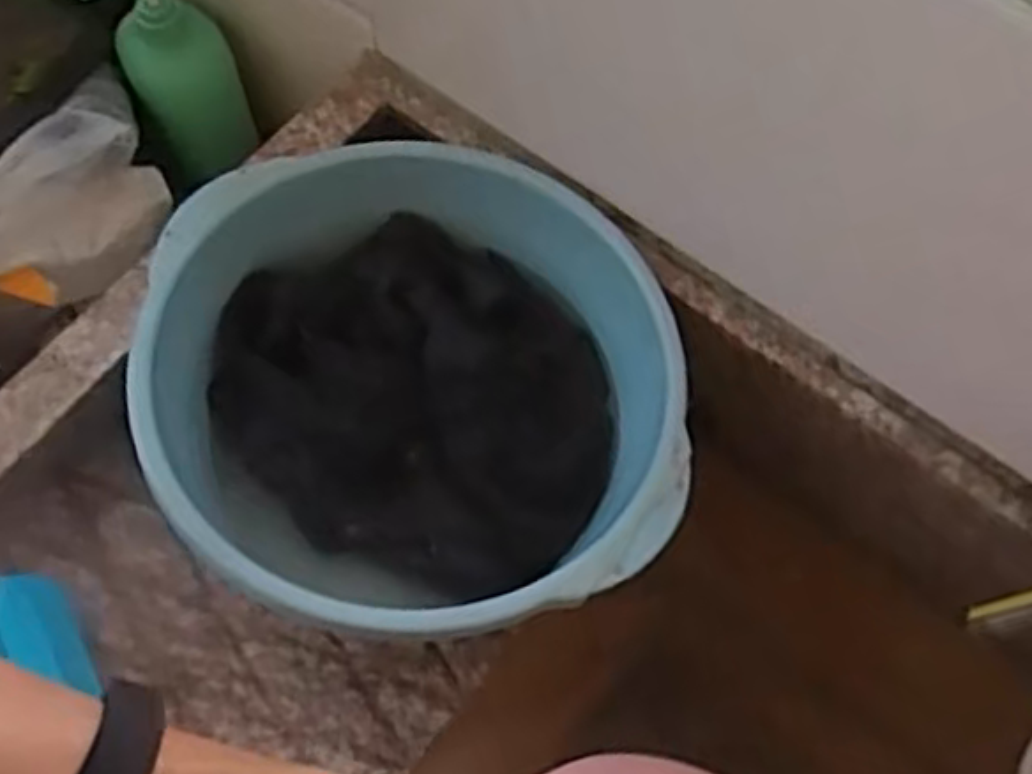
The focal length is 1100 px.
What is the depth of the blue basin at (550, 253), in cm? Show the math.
Opposite edges: (126, 388), (687, 388)
Physical span ≈ 33.3 cm
Span in the image = 687 - 126 = 561 px
Depth = focal length × physical span / span in the image = 1100 × 33.3 / 561 = 65.3 cm
